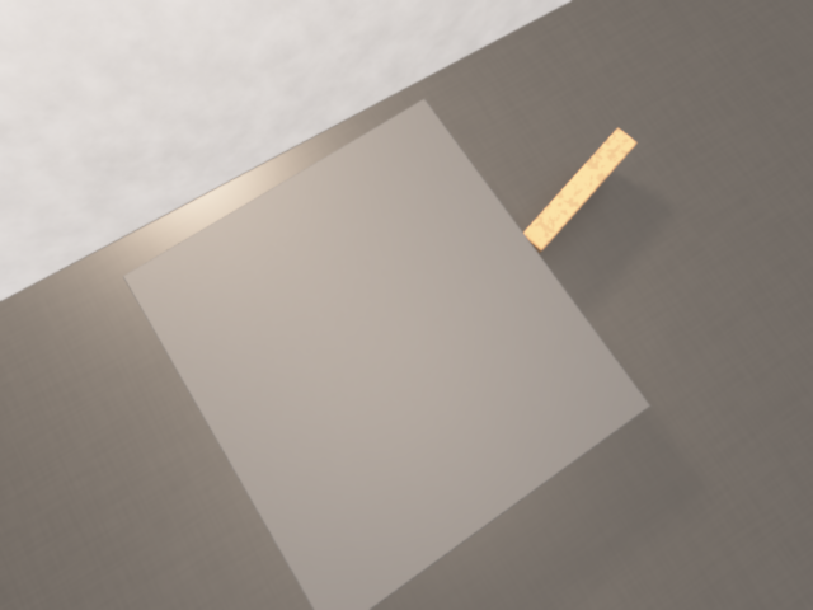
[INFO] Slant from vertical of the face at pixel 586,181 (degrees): 90
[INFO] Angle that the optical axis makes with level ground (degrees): 79
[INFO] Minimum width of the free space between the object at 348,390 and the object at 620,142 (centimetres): 0.4
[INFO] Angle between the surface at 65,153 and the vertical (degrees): 0
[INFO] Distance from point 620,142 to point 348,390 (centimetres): 21.3
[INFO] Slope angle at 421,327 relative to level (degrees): 0
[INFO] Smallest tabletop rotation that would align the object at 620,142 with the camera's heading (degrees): 37
